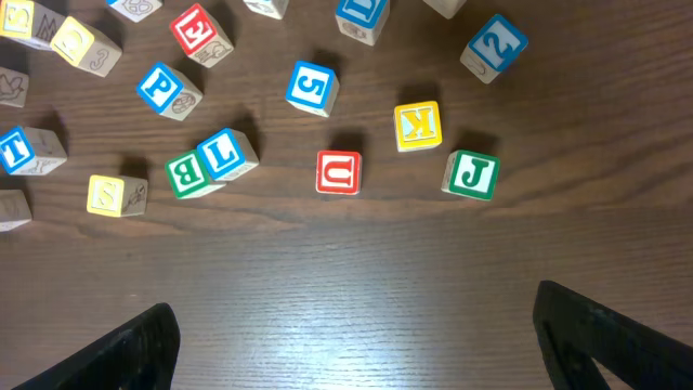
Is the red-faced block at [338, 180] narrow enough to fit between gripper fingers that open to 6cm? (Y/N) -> Y.
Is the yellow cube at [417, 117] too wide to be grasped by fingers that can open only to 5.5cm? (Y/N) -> N.
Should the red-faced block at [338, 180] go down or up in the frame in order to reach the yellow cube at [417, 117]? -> up
